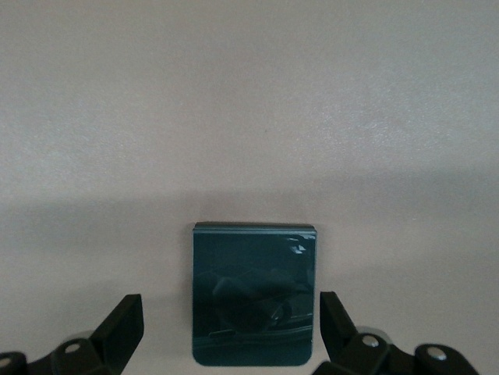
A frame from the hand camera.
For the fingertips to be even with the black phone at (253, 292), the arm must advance 0.5 cm.
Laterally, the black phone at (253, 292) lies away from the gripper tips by 1.2 cm to the right.
